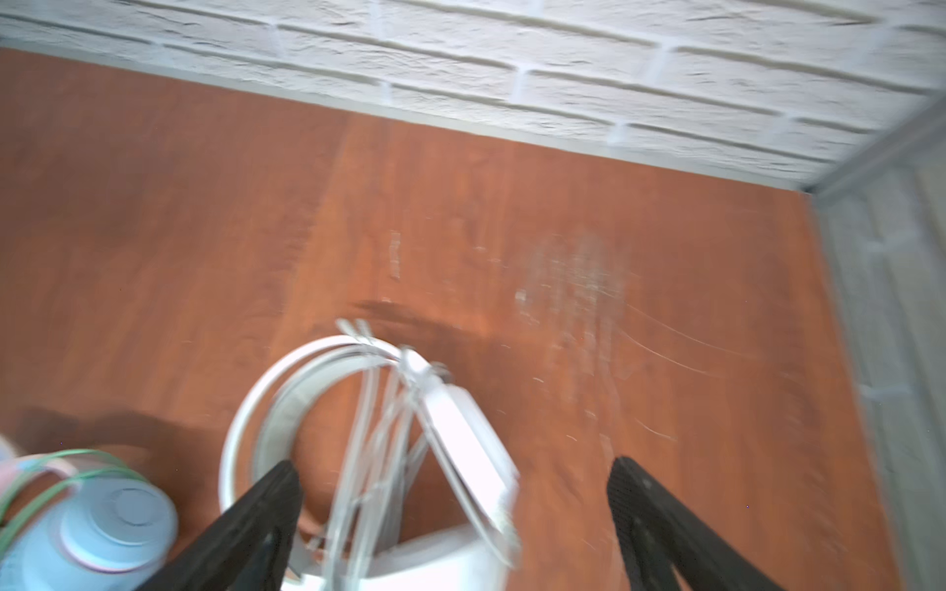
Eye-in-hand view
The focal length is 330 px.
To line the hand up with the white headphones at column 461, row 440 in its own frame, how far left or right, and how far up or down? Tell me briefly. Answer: The gripper should go 0.7 cm right and 9.4 cm down.
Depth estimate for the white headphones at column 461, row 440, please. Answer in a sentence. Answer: Seen from the camera, the white headphones at column 461, row 440 lie at a depth of 21.9 cm.
